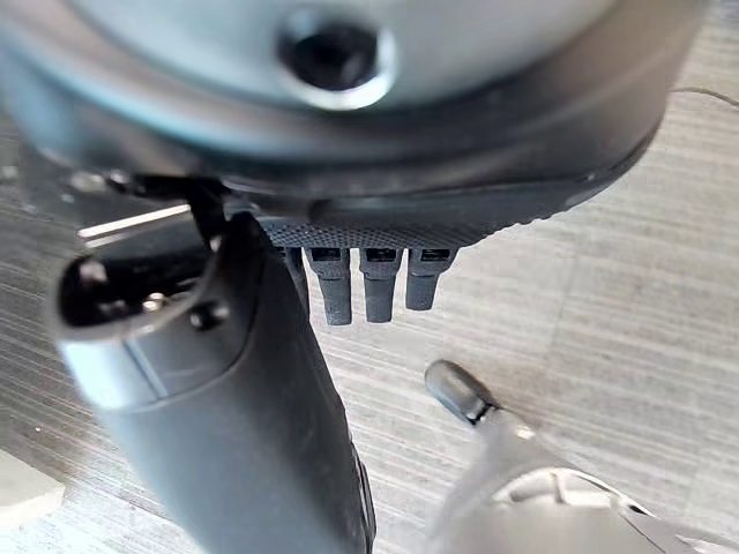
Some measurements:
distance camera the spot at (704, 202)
51.3 centimetres
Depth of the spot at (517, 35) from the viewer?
4.3 centimetres
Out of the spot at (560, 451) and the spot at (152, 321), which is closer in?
The spot at (152, 321)
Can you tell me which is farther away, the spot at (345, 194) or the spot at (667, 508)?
The spot at (667, 508)
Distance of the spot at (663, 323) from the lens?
50.7 centimetres
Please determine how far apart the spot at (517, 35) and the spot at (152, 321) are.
5.8 centimetres
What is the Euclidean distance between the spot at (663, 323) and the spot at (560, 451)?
23.9 centimetres
